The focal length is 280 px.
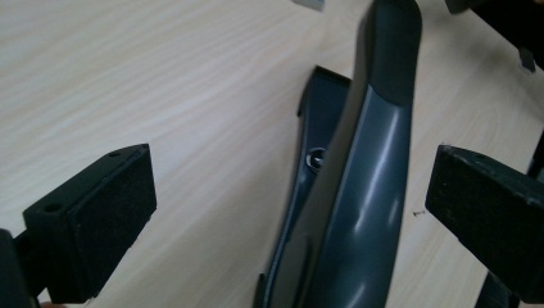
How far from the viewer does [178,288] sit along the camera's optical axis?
0.163m

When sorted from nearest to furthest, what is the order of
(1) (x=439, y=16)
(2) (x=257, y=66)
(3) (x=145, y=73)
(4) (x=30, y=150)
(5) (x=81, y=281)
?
(5) (x=81, y=281) → (4) (x=30, y=150) → (3) (x=145, y=73) → (2) (x=257, y=66) → (1) (x=439, y=16)

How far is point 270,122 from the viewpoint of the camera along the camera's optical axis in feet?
0.756

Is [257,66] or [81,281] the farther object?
[257,66]

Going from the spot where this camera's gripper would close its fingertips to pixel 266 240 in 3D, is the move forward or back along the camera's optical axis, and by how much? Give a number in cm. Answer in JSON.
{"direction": "forward", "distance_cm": 7.8}

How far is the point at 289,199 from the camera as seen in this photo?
203 mm

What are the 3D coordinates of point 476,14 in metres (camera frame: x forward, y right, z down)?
(0.419, 0.311, -0.211)

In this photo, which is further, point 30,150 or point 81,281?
point 30,150

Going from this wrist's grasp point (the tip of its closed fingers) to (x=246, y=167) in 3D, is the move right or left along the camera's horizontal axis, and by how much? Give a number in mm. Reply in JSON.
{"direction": "left", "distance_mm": 28}

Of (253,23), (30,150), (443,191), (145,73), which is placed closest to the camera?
(443,191)

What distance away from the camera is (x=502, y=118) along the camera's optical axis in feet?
1.076

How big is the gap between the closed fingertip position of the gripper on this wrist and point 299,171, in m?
0.096

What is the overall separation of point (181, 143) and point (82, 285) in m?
0.146

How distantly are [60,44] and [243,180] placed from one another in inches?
6.68

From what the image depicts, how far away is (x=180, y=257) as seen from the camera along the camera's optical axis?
17.0 centimetres

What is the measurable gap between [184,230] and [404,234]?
0.558ft

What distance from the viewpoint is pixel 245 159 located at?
0.689ft

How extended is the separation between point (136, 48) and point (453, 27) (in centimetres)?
40.4

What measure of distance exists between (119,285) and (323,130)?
173 millimetres

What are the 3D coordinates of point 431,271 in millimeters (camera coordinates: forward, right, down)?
(216, 125, 92)

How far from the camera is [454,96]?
0.319 meters

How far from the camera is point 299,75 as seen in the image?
262 mm

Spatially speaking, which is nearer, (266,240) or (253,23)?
(266,240)

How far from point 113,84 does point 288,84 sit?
5.55 inches

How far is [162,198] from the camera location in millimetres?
181

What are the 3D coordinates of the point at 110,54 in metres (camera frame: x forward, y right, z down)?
(0.214, -0.125, -0.077)

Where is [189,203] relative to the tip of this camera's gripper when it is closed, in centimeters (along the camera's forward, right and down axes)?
(7.3, -6.5, 3.1)
